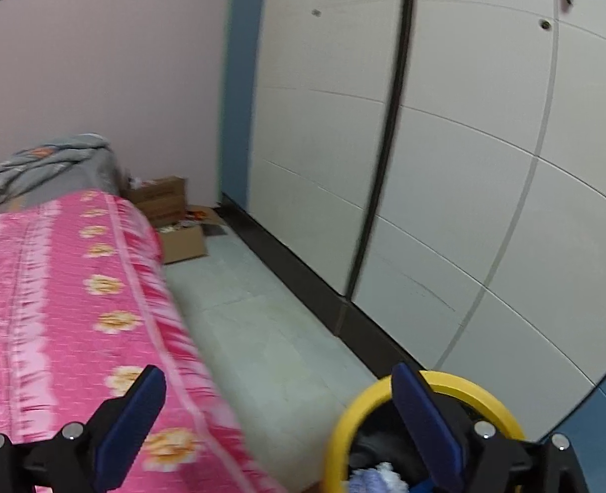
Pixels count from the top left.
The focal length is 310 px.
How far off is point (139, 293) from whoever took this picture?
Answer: about 35.9 cm
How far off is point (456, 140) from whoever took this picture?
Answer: about 60.6 cm
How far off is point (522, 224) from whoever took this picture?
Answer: about 51.6 cm
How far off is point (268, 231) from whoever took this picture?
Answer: about 141.6 cm
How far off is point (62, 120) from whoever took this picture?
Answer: about 107.1 cm
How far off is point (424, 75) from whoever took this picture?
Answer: about 62.2 cm
